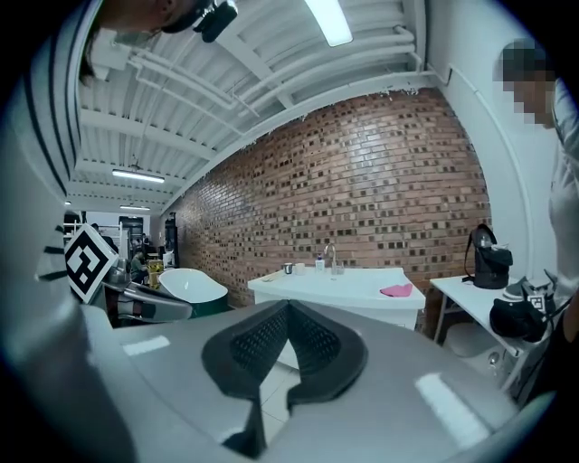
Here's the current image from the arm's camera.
[request] Any vanity in view? Reply YES or NO.
[reply] YES
[request] please estimate depth for point (270,197)
[reply] 1.5 metres
